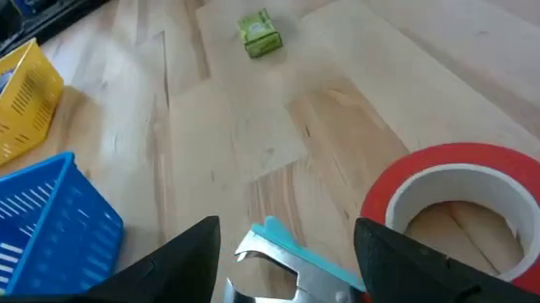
### What's the lateral misalignment of the red tape roll at (459,208) relative to the jaws in metres? Return JSON. Positive means left.
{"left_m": -0.078}

### pointing line of jaws within 0.019 m of the teal stapler remover at (325,295)
Return JSON.
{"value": false}

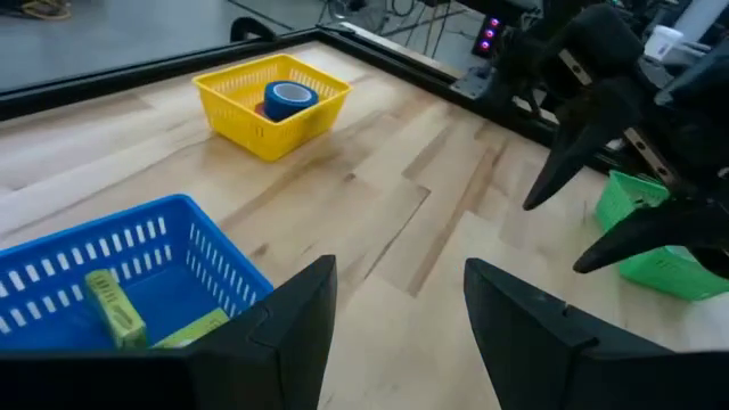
### What's the lateral misalignment of the yellow-green stapler relative to the jaws in metres? Return JSON. Positive means left.
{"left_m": 0.164}

